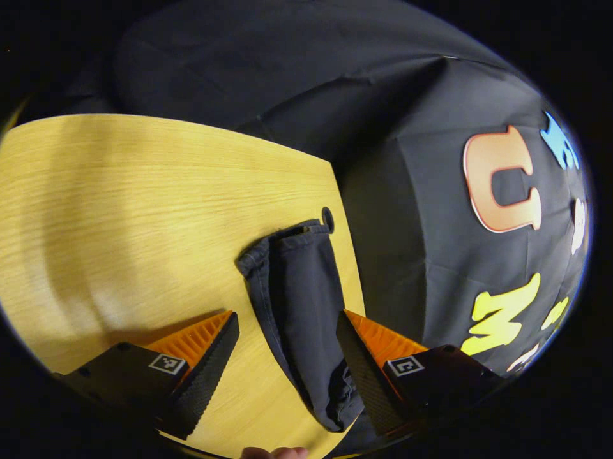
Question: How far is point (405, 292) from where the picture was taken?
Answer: Close to 48.2 centimetres.

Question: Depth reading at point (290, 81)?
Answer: Depth: 39.6 centimetres.

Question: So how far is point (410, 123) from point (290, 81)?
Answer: Looks like 32.2 centimetres.

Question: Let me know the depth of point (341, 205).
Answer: Maybe 50.2 centimetres.

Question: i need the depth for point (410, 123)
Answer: Point (410, 123) sits about 38.5 centimetres away.

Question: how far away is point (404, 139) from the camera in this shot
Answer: 40.2 centimetres.

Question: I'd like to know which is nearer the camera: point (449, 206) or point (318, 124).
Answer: Should be point (449, 206).

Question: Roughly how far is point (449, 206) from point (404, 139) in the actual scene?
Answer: Roughly 20.8 centimetres in a straight line.

